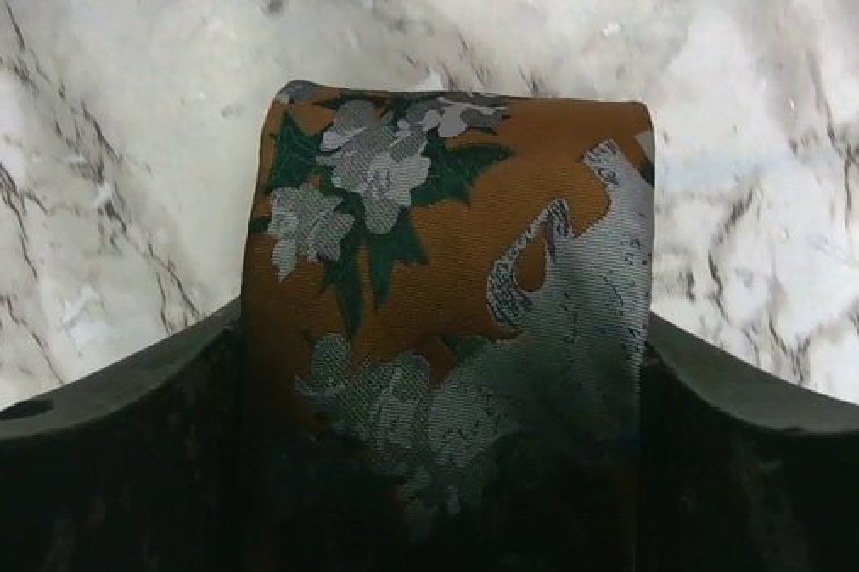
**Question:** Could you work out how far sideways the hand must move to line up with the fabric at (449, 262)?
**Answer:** 0.4 centimetres to the right.

